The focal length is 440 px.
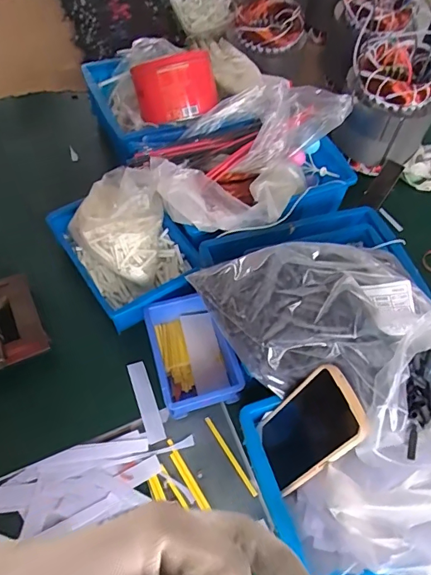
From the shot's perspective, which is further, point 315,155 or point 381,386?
point 315,155

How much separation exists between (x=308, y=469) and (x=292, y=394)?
79 mm

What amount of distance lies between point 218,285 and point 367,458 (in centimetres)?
24.7

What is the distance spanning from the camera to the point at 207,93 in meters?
0.740

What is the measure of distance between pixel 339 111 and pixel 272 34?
0.255 metres

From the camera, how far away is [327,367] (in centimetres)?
43.9

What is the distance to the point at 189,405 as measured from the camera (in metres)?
0.518

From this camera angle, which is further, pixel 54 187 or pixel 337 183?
pixel 54 187

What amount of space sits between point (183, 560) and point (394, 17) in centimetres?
90.8

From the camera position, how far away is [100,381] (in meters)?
0.756

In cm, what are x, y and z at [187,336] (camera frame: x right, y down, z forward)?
(-3.8, 6.8, 60.6)

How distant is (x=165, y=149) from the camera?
681 mm

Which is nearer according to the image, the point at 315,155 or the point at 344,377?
the point at 344,377

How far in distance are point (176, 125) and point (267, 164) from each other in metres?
0.168

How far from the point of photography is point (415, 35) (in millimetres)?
715

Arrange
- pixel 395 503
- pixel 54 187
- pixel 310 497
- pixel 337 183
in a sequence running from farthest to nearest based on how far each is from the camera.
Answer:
pixel 54 187 > pixel 337 183 > pixel 310 497 > pixel 395 503

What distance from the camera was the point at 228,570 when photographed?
0.191 m

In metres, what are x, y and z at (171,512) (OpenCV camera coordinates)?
(-0.020, 0.106, 0.204)

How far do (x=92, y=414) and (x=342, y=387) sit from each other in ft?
1.615

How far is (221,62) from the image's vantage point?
0.792m

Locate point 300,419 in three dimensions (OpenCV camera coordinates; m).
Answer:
(0.093, 0.144, 0.471)

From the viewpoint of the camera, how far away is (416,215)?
30.29 inches

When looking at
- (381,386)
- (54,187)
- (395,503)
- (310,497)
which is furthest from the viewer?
(54,187)
